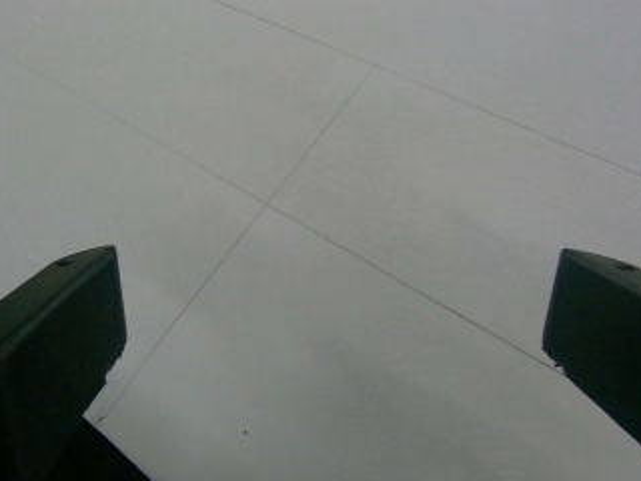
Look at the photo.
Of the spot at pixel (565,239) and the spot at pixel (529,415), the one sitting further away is the spot at pixel (565,239).
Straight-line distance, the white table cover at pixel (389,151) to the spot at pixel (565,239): 3.1 in.
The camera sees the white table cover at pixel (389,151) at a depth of 7.8 in.
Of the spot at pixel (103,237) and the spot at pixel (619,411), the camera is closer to the spot at pixel (619,411).
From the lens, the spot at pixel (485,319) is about 6.6 in away.
